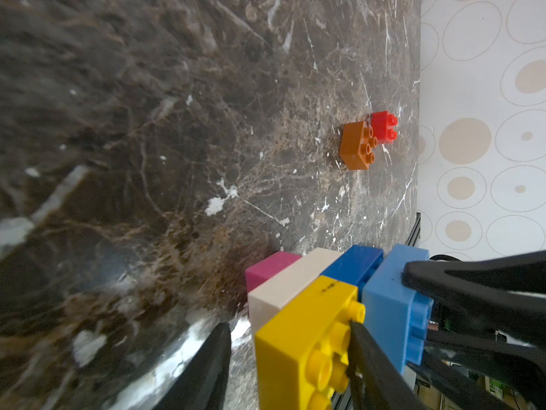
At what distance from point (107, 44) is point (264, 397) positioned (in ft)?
0.40

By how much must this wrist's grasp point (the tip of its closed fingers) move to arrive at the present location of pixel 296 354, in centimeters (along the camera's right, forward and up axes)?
(0.1, -2.8, 0.9)

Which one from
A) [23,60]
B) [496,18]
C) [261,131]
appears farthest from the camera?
[496,18]

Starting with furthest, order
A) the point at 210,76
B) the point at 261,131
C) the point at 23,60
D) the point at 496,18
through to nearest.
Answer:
the point at 496,18 > the point at 261,131 > the point at 210,76 > the point at 23,60

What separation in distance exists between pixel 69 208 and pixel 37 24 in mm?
47

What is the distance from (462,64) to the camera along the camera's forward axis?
19.86 inches

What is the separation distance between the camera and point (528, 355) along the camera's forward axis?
104 mm

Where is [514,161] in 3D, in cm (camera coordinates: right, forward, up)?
(55.8, 49.2, 9.5)

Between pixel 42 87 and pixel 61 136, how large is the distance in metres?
0.01

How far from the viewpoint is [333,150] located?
20.3 cm

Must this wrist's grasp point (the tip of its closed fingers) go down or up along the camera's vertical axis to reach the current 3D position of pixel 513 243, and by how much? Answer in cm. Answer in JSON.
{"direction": "down", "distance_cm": 4.0}

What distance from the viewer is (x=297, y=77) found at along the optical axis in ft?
0.51

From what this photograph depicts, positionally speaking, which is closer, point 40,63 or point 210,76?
point 40,63

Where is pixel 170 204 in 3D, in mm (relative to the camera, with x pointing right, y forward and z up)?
(-41, 96, 0)

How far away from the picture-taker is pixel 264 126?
0.13 metres

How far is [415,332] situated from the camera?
0.311 ft

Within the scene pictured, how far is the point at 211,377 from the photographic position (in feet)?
0.25

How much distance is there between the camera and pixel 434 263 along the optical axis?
10.6 centimetres

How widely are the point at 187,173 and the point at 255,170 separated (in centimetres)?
4.1

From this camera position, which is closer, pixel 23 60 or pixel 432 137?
pixel 23 60

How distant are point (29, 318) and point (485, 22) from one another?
77.1cm

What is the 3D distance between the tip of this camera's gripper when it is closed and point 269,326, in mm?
22

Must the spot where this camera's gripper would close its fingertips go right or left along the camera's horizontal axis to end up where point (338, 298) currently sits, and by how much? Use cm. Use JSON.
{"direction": "right", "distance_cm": 2.0}

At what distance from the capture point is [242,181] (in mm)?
124

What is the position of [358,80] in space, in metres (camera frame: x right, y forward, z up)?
(0.091, 0.237, 0.124)

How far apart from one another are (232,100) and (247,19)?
0.04 m

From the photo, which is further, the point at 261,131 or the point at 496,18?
the point at 496,18
